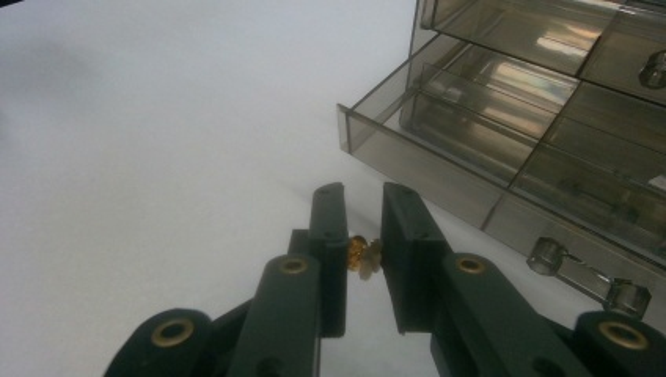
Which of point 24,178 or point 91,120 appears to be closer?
point 24,178

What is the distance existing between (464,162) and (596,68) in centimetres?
8.4

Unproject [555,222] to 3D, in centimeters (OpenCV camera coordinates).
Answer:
(7.5, 1.1, 11.4)

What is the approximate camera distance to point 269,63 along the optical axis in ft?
0.964

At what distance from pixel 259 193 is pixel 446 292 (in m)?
0.154

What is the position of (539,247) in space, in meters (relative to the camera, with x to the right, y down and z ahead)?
(0.073, 0.021, 0.120)

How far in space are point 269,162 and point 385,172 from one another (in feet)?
0.287

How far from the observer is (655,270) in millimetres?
101

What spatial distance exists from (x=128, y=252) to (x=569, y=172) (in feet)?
0.766

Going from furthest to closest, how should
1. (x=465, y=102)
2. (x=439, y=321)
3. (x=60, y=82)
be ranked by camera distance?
(x=60, y=82), (x=465, y=102), (x=439, y=321)

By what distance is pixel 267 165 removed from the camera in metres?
0.218

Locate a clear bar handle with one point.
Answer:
(586, 275)

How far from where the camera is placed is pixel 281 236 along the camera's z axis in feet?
0.607

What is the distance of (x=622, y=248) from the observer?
10.4 centimetres

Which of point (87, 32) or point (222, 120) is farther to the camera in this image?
point (87, 32)

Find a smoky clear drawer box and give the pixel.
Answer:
(504,118)

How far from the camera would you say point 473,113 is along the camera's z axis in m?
0.189

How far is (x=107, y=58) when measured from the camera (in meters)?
0.310

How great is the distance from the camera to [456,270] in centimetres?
6.7
